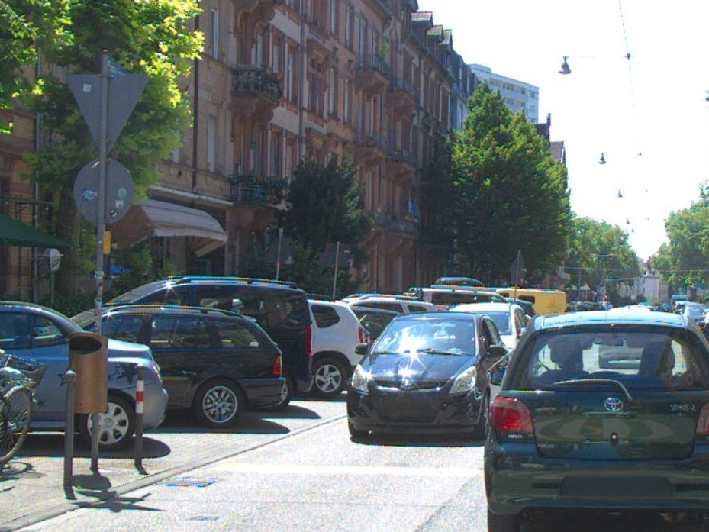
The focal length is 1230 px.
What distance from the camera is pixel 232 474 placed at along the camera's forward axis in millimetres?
11936

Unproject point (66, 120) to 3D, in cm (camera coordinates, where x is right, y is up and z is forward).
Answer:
(-601, 289, 2619)

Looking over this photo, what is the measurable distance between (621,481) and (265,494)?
13.9 feet

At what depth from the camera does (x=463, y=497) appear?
403 inches

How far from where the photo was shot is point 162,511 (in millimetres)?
9705

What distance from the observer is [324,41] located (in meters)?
53.6

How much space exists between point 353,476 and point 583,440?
4.68m

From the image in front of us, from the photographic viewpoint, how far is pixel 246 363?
16036 mm

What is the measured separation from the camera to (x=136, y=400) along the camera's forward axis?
43.9ft

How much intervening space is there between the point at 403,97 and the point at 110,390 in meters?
59.1

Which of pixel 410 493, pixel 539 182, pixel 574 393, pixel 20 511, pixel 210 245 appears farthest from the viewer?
pixel 539 182

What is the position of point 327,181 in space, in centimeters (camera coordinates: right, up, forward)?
(-99, 294, 4531)

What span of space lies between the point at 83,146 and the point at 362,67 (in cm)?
3542

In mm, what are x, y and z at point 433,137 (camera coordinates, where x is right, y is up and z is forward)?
(5007, 7757, 78411)

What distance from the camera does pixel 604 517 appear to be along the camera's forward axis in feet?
25.0

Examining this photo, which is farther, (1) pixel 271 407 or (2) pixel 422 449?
(1) pixel 271 407

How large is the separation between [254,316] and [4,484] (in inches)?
288

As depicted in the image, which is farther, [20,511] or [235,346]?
[235,346]

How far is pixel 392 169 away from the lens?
63.3 meters

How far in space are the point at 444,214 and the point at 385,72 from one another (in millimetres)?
14318

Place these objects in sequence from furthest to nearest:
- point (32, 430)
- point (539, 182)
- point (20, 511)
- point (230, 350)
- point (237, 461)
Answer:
1. point (539, 182)
2. point (230, 350)
3. point (237, 461)
4. point (32, 430)
5. point (20, 511)

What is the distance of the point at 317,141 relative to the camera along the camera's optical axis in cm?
5236

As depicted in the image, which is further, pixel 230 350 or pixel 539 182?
pixel 539 182
